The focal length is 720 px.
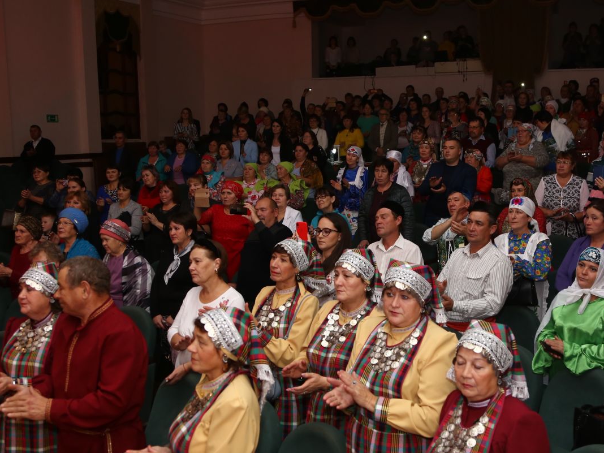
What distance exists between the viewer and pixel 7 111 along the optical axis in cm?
1172

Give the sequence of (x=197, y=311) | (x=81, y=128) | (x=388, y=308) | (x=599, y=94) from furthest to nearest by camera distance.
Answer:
(x=81, y=128)
(x=599, y=94)
(x=197, y=311)
(x=388, y=308)

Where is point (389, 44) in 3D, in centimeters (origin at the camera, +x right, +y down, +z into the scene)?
(199, -407, 1623)

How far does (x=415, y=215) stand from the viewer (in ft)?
20.3

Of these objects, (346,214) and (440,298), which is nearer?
(440,298)

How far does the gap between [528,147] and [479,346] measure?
472 cm

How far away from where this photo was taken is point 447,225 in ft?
15.8

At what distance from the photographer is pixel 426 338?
99.5 inches

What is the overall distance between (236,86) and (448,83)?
187 inches

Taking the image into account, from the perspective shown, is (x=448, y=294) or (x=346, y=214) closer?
(x=448, y=294)

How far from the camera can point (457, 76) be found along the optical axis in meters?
13.6

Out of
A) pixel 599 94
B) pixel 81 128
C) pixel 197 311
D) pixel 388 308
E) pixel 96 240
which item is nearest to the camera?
pixel 388 308

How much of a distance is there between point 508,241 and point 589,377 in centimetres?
159

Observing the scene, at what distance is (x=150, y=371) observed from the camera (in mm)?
3855

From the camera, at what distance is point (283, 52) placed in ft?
50.0

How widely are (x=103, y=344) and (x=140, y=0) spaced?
12543 mm

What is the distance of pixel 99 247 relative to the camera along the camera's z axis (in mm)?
6818

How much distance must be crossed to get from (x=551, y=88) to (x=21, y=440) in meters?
12.1

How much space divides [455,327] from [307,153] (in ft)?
17.6

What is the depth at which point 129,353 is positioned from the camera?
103 inches

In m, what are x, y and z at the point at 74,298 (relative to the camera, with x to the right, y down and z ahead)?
(-0.79, 0.26, 2.67)

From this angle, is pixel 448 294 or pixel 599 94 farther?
pixel 599 94

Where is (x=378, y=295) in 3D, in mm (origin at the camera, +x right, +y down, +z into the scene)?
(397, 355, 3703)
